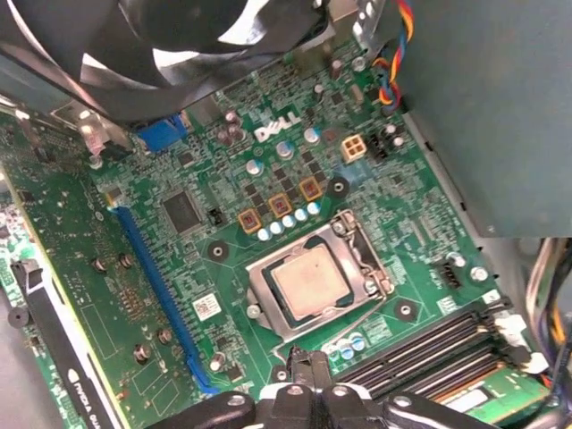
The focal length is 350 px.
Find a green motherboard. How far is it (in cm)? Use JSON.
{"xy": [209, 200], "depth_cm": 19.7}
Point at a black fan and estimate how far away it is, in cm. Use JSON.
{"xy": [48, 36], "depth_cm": 9.4}
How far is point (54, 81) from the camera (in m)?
0.098
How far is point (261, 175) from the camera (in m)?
0.196
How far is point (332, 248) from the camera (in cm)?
18.8
